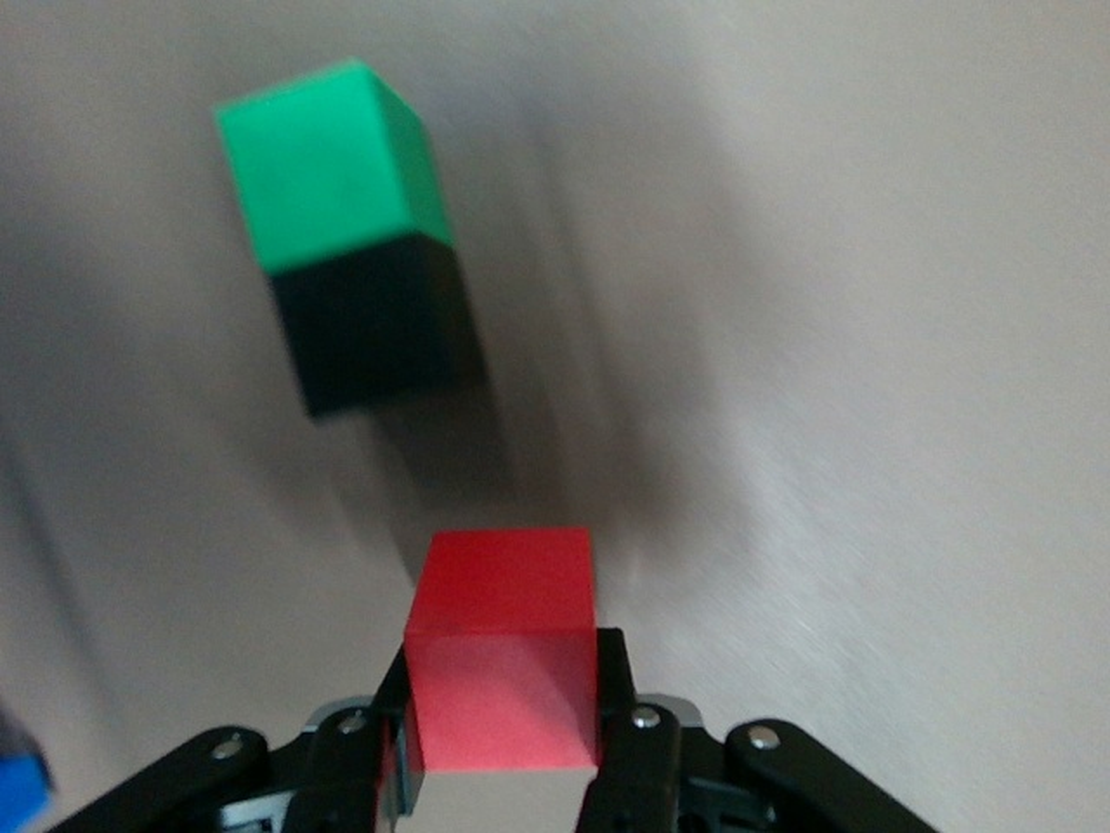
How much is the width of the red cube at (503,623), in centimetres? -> Approximately 3.6 centimetres.
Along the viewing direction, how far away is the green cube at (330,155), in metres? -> 0.129 metres from the camera.
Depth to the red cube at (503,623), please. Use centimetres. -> About 12.8 centimetres.
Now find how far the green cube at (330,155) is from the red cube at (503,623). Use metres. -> My estimate is 0.096 metres.
